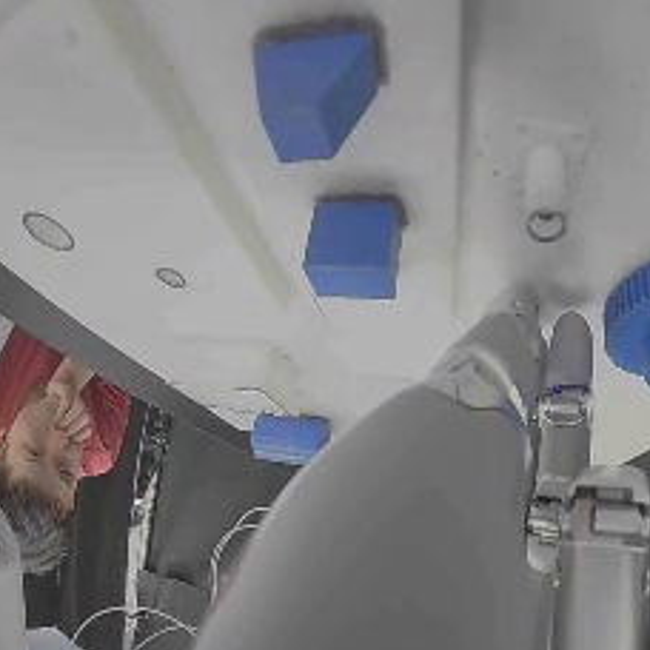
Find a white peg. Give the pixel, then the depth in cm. (548, 181), 7.8 centimetres
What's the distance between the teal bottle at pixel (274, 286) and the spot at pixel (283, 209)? Not in this picture
